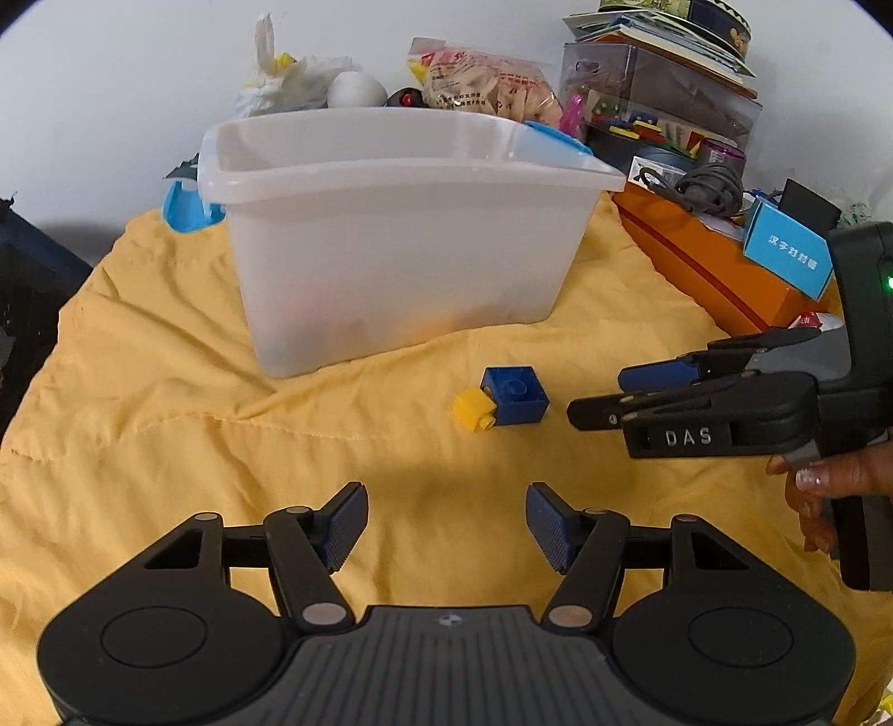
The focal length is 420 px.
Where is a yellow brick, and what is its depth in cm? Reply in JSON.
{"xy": [473, 406], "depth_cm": 22.2}
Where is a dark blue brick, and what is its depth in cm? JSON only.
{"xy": [516, 389], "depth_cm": 23.5}
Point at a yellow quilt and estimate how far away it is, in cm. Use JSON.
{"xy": [153, 419], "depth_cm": 19.2}
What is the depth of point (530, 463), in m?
0.218
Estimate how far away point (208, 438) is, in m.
0.191
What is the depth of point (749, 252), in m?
0.298
